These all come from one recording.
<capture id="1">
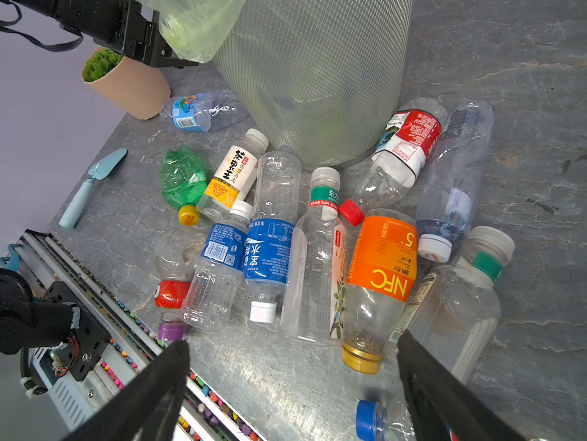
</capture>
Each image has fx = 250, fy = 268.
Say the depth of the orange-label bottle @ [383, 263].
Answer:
260 millimeters
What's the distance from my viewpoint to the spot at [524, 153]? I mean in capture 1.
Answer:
300 millimeters
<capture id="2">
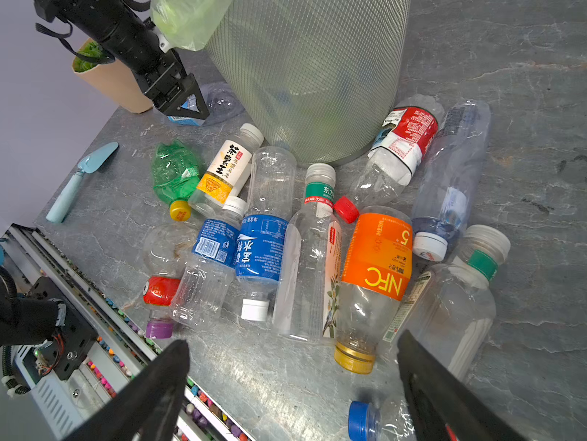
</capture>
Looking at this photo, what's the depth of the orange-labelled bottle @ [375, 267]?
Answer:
253 millimeters
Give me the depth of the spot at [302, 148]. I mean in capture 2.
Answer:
335 millimeters
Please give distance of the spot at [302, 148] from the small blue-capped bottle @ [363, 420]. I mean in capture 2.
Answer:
288 millimeters
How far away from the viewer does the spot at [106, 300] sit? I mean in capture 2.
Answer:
431 millimeters
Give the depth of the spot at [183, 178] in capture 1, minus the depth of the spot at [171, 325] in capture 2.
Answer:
103 millimeters
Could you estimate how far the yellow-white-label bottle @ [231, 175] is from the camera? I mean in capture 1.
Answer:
372 millimeters
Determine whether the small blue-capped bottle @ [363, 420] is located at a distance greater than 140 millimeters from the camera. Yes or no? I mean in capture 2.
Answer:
Yes
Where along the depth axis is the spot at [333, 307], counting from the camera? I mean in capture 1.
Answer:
263 millimeters
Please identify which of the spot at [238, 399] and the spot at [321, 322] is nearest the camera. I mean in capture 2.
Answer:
The spot at [321, 322]
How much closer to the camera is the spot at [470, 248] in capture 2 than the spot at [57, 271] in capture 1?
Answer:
256 millimeters
